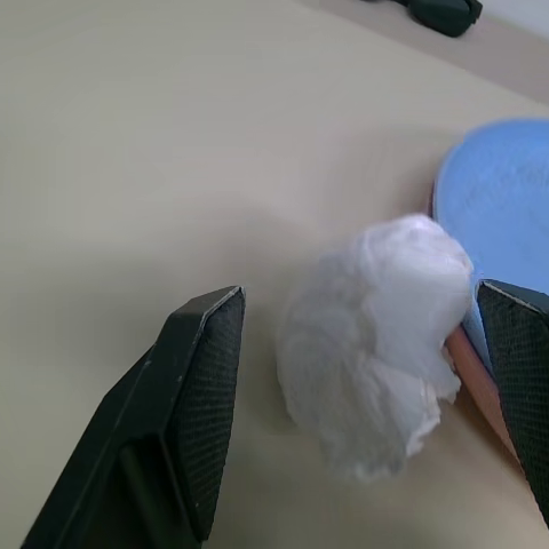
What's the end-to-end length of the tissue wad? A rough figure will do. Don't use digits.
Answer: Six centimetres
Find the true width of the tissue wad. A rough figure will do. Don't use digits.
Answer: Four centimetres
Depth of the tissue wad from the viewer? A rough figure will do. Don't use digits.
Answer: Nine centimetres
